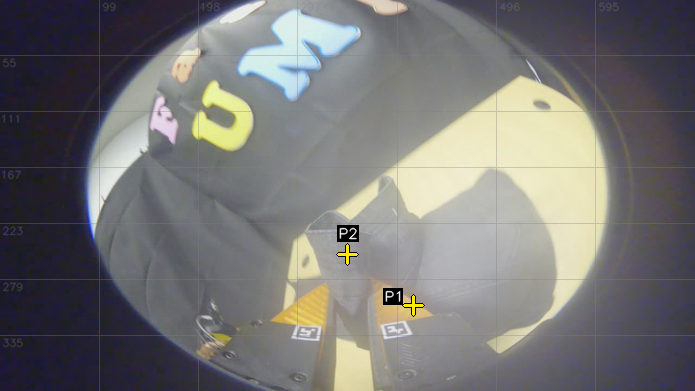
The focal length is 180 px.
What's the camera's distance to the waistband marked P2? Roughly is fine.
4 in
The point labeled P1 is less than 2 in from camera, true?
nope
